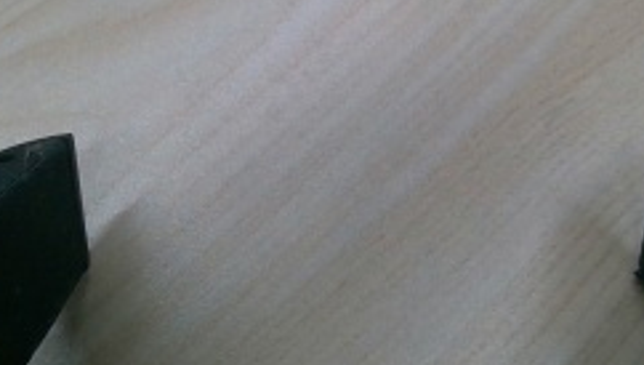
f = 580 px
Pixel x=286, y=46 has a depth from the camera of 11.7 cm.
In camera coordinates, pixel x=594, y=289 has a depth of 10.2 cm.
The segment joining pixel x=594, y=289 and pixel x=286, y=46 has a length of 7.3 cm.
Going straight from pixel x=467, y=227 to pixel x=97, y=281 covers 6.6 cm.
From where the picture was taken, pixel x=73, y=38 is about 11.8 cm away.
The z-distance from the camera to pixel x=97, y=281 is 10.1 cm.
